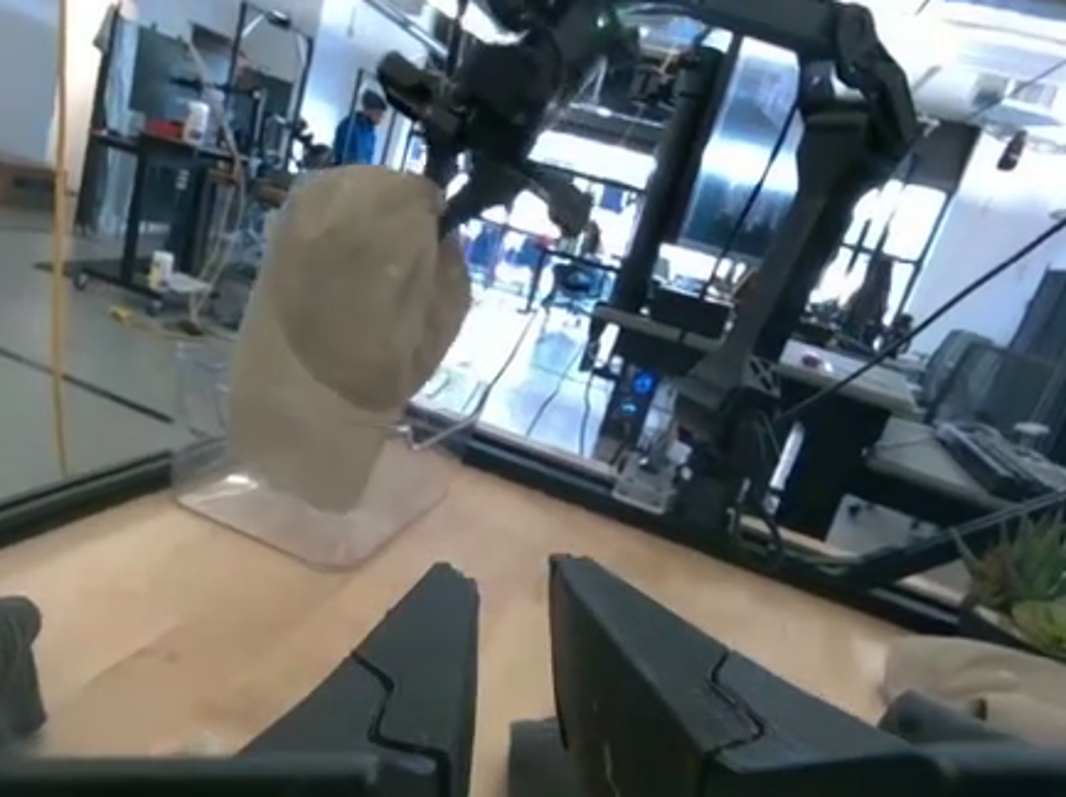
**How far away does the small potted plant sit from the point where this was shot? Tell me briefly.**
Around 24.2in.

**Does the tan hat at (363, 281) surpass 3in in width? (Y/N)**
Y.

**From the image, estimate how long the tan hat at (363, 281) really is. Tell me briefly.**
My estimate is 8.6in.

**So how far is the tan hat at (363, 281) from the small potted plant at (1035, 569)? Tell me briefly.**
Close to 22.1in.

